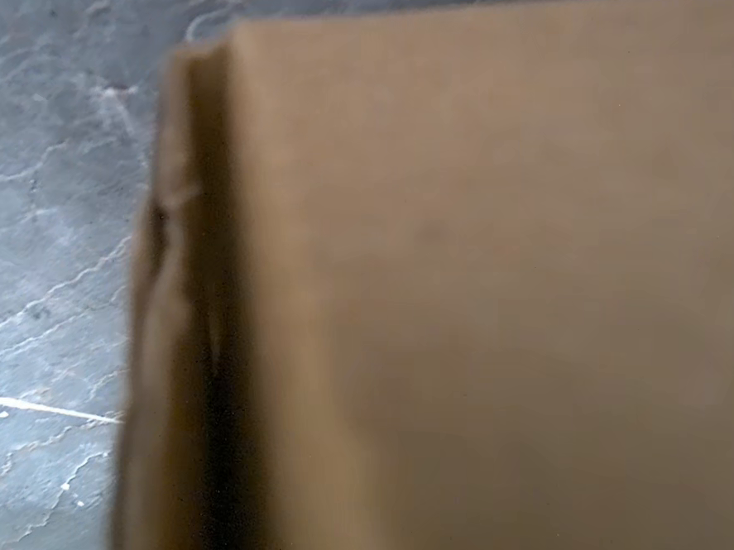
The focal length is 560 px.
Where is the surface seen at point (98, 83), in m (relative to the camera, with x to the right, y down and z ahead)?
(-0.047, -0.031, 0.087)

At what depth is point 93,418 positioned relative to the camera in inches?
5.56

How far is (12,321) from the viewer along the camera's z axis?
0.380 ft

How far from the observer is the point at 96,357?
5.02 inches

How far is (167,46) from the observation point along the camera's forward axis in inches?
3.40

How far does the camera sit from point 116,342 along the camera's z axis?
12.5cm

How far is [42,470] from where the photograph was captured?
152mm

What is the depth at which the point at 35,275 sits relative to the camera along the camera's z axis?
0.11 meters

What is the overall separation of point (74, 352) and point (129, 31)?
0.08m

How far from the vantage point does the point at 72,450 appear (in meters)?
0.15

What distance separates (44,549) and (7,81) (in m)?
0.17

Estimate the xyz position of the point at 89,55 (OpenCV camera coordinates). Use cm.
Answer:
(-4.7, -3.5, 8.4)

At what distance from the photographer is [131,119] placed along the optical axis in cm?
9.3

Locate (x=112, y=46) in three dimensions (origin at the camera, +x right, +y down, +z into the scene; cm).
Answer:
(-4.3, -3.6, 8.4)
